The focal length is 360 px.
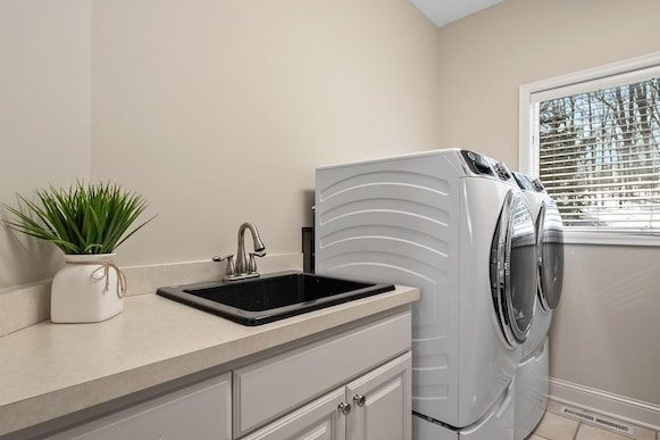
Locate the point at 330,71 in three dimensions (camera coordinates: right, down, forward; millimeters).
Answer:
(-2, -851, 2078)

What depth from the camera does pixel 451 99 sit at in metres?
3.07

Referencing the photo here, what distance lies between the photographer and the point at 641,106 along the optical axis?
229cm

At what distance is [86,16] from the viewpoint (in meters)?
1.12

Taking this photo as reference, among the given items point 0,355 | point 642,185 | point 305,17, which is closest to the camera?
point 0,355

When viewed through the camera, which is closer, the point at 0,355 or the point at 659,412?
the point at 0,355

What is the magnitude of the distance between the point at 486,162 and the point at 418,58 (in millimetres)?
1811

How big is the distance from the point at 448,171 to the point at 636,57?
1901 millimetres

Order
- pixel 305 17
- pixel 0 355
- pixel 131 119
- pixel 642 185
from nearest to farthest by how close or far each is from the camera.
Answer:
pixel 0 355, pixel 131 119, pixel 305 17, pixel 642 185

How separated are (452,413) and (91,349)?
1.20 m

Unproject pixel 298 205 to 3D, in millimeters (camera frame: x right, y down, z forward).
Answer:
(-166, -75, 1857)

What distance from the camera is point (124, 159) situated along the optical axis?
48.6 inches

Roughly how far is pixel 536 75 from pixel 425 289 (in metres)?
2.10

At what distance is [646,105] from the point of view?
7.46 feet

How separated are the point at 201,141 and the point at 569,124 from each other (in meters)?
2.45

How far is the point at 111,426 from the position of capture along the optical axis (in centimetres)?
61

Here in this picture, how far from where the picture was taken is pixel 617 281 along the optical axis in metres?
2.27

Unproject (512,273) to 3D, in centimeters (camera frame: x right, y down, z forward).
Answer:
(75, 22, 149)

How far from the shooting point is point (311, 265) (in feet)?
6.06

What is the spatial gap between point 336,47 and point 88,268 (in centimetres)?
180

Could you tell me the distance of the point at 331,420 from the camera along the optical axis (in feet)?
3.37

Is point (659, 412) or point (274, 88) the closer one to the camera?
point (274, 88)

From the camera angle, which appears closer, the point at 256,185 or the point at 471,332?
the point at 471,332
